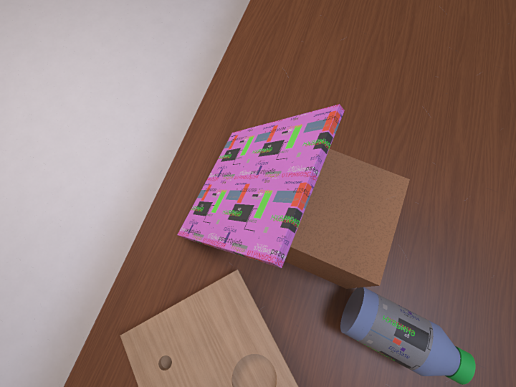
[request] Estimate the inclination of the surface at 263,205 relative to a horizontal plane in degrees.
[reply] 47
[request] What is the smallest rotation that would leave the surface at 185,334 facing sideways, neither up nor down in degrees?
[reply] 90
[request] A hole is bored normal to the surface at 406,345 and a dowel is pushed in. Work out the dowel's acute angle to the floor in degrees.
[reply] 70
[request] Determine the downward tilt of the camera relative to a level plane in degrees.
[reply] 70
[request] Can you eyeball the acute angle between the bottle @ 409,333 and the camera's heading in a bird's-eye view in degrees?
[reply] 64
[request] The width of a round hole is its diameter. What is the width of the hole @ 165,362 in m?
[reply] 0.013
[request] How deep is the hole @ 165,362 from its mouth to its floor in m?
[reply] 0.009
